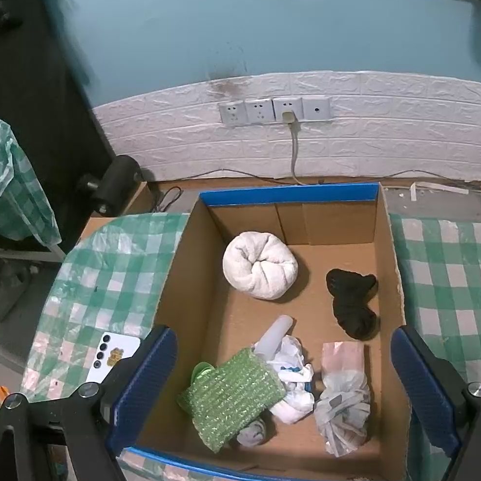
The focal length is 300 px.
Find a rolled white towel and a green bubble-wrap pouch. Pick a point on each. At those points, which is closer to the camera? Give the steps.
Rolled white towel: pixel (260, 264), depth ≈ 35.5 cm
Green bubble-wrap pouch: pixel (230, 396), depth ≈ 27.2 cm
Depths: 27.2 < 35.5
Answer: green bubble-wrap pouch
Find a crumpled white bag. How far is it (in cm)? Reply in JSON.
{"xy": [291, 374], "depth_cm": 28.1}
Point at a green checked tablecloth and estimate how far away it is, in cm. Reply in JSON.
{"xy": [479, 286], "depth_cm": 34.7}
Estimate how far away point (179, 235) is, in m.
0.458
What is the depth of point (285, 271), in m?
0.348
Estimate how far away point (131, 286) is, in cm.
43.2
